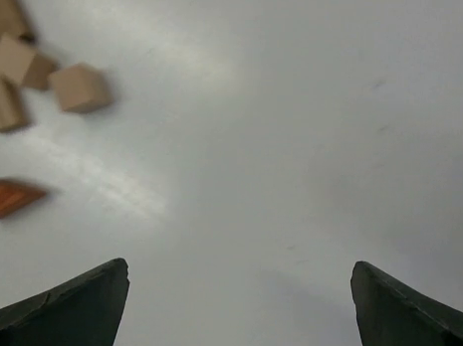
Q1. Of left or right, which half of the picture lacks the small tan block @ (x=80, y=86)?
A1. right

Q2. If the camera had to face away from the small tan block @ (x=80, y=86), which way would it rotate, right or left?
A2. right

